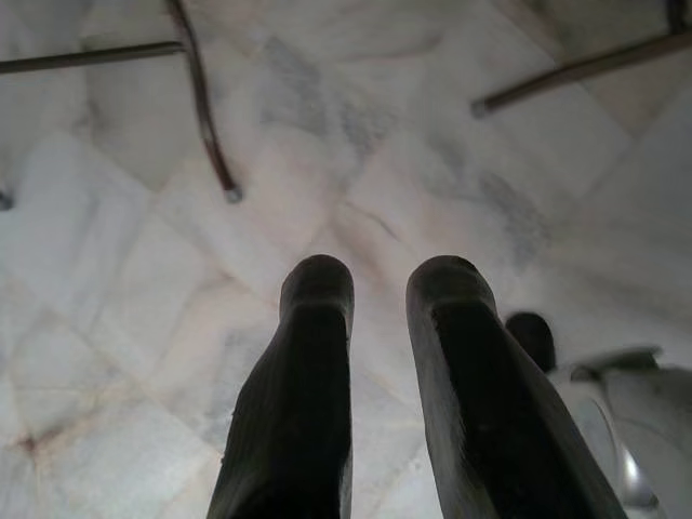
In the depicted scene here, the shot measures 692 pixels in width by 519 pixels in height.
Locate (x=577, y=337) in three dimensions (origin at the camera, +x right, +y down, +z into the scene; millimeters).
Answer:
(298, 103, 571)

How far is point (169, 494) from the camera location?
2.180 feet

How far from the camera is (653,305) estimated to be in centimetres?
55.5

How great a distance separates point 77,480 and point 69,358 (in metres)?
0.19

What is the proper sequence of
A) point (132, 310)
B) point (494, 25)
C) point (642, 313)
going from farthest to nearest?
point (132, 310), point (494, 25), point (642, 313)

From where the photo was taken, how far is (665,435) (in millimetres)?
214

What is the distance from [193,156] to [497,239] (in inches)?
18.58

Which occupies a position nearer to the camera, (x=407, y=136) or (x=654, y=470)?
(x=654, y=470)

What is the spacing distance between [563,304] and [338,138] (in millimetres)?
383

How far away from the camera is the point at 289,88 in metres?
0.66

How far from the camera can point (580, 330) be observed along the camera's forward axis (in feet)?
1.87

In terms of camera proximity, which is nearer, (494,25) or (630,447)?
(630,447)

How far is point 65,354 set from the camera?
2.347 feet

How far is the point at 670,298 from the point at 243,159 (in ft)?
2.00

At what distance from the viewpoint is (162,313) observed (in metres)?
0.68

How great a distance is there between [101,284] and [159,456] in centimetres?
28.5

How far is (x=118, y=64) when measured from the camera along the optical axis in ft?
2.55

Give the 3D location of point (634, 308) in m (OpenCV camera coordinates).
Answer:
(0.364, 0.064, 0.560)

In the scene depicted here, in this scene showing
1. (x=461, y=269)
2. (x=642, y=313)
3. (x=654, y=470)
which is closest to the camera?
(x=461, y=269)

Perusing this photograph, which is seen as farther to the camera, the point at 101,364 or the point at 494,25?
the point at 101,364

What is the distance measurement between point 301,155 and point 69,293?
1.461 ft

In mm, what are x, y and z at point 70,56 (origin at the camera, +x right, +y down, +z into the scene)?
(-437, -319, 695)

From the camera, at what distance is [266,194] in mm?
657
